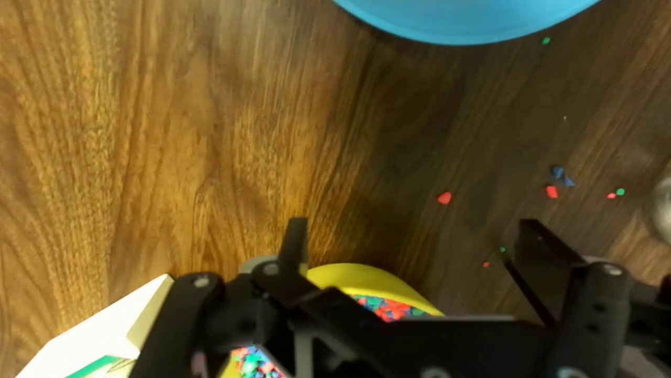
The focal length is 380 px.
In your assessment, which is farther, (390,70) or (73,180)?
(73,180)

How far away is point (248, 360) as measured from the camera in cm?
25.8

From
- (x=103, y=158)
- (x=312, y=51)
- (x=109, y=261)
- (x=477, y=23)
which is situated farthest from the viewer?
(x=109, y=261)

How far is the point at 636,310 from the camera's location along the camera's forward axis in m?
0.110

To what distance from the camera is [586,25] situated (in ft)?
0.681

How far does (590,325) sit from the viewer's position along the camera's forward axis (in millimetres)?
84

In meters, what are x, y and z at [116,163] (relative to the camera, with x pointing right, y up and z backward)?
(-0.142, 0.017, -0.247)

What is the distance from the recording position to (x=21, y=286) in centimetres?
29.2

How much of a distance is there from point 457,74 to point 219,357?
18.9 cm

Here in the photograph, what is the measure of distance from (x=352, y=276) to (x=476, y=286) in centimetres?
10.7

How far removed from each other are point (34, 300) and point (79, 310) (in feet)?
0.112

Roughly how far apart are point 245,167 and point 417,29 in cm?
13.6

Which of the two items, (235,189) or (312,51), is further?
(235,189)

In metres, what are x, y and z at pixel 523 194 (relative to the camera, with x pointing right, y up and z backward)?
(0.121, -0.003, -0.250)

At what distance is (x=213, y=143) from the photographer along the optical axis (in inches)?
9.43

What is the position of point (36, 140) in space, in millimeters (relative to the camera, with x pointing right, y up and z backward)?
(-189, 31, -242)

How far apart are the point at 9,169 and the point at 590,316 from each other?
1.048ft

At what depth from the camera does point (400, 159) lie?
242 millimetres

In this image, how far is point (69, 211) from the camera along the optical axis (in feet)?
0.863

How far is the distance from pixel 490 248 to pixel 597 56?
0.132 m

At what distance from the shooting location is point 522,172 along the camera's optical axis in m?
0.243

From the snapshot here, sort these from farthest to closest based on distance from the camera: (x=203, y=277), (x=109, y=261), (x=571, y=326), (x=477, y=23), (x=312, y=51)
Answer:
1. (x=109, y=261)
2. (x=312, y=51)
3. (x=477, y=23)
4. (x=203, y=277)
5. (x=571, y=326)

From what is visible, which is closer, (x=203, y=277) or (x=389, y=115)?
(x=203, y=277)
